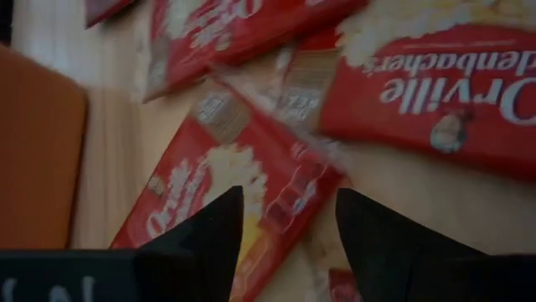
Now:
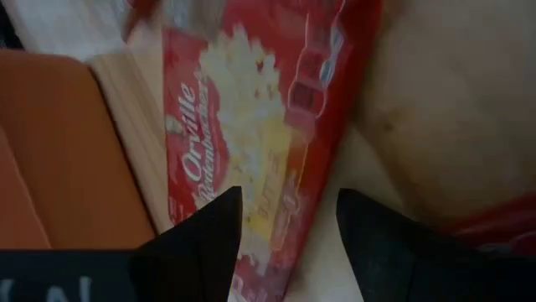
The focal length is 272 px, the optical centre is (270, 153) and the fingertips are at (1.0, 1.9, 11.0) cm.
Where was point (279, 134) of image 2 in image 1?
[249, 233]
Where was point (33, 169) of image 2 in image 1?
out of view
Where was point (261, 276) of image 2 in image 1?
out of view
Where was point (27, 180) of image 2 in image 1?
out of view
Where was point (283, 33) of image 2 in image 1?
[278, 169]
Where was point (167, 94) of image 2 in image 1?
[164, 160]
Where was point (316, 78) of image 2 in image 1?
[290, 206]
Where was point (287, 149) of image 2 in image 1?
[251, 245]
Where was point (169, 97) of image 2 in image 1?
[164, 163]
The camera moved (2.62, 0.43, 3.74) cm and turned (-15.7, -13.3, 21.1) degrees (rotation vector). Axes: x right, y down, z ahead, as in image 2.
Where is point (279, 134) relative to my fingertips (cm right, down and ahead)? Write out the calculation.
Match in image 1: (249, 233)
Lens distortion: small
Without the rotation = (249, 233) rotated by (15.7, 13.3, -21.1) degrees = (327, 149)
Shift in x = 327 - 279 = 48 px
Pixels from centre = 327 - 270 = 57 px
Depth = (focal length × move right - pixels from centre × move ahead) / shift = (272 × 2.62 - 57 × 3.74) / 48 = (712.64 - 213.18) / 48 = 499.46 / 48 = 10.4 cm
Right of the camera = (x - centre x) × depth / focal length = (279 - 270) × 10.4 / 272 = 0.3 cm
Down from the camera = (y - centre y) × depth / focal length = (134 - 153) × 10.4 / 272 = -0.7 cm
Offset = (right, down, depth) - fingertips = (0.3, -0.7, 10.4) - (1.0, 1.9, 11.0) = (-0.7, -2.6, -0.6) cm
Between the fingers? no
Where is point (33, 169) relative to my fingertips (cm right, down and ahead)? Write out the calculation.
Match in image 1: out of view, so can't triangulate
Depth ≈ 19.4 cm
Right of the camera ≈ -17.1 cm
Down from the camera ≈ 1.1 cm
Offset = (right, down, depth) - fingertips = (-17.1, 1.1, 19.4) - (1.0, 1.9, 11.0) = (-18.1, -0.8, 8.4) cm
Between the fingers? no
